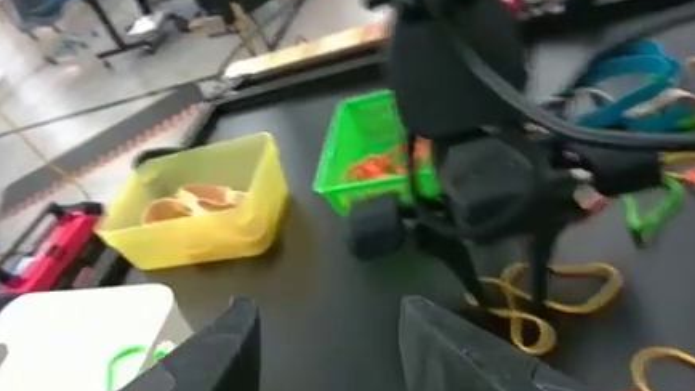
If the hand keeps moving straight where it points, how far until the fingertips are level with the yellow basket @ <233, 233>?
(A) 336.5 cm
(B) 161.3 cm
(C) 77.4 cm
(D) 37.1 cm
(D)
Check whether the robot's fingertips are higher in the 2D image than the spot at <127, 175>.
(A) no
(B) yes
(A)
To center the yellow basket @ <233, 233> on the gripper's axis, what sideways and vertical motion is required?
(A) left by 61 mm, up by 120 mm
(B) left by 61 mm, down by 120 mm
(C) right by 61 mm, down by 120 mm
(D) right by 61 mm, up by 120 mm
(B)
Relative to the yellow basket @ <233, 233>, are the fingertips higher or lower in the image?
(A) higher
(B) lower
(B)
